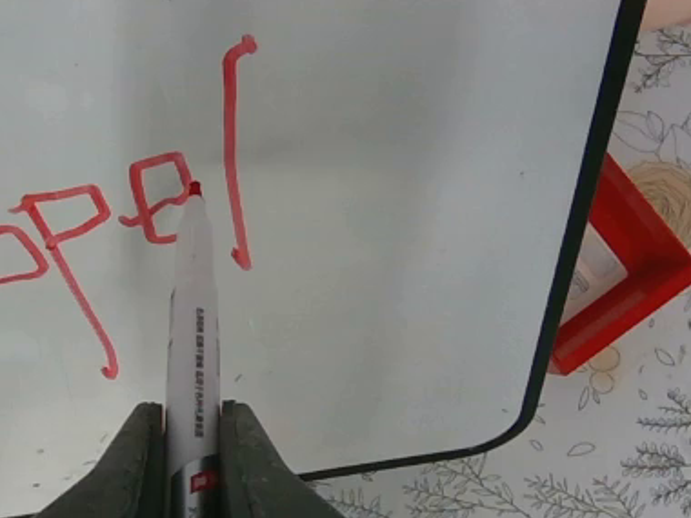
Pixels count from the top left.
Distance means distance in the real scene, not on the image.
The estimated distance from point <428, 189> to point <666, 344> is 17.8 centimeters.
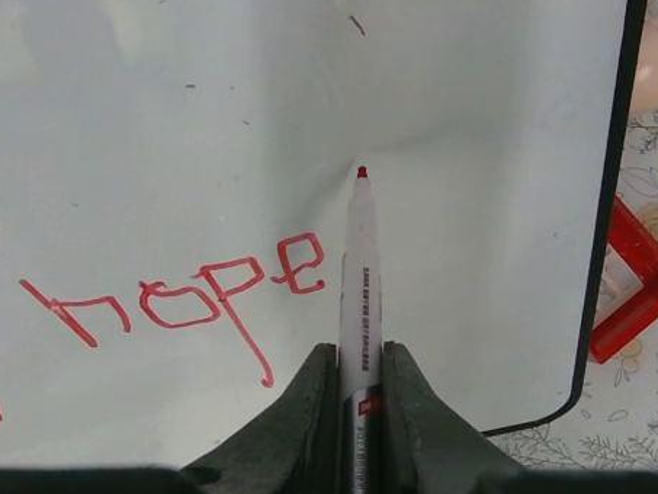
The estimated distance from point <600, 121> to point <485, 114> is 4.0 centimeters.
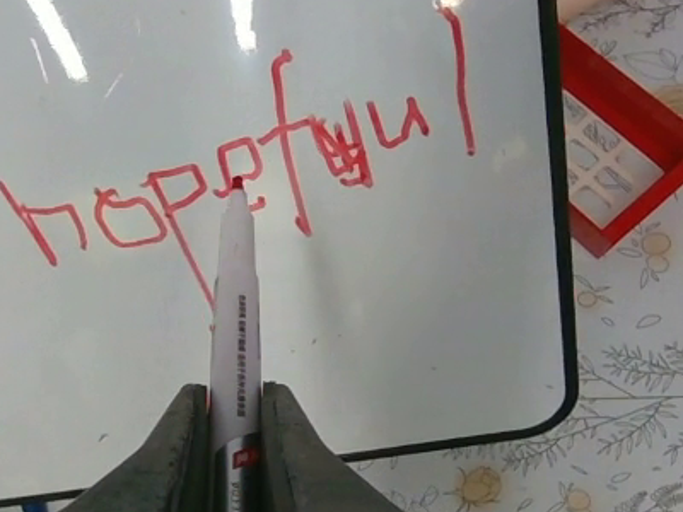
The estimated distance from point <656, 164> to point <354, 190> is 18.9 centimeters.
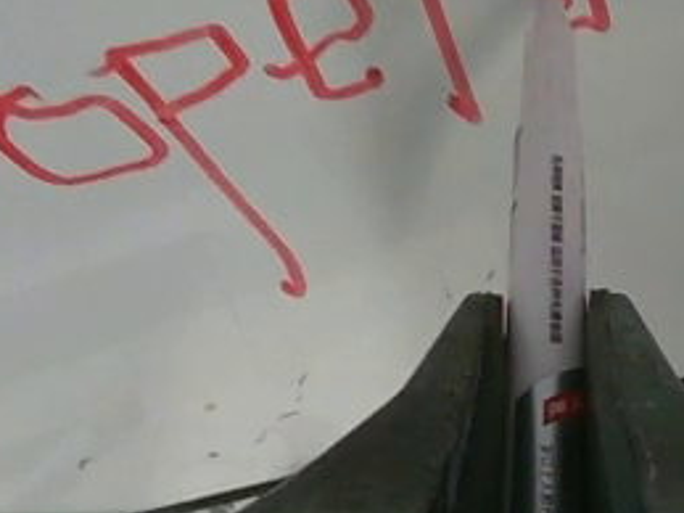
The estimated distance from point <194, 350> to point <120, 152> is 6.9 centimeters.
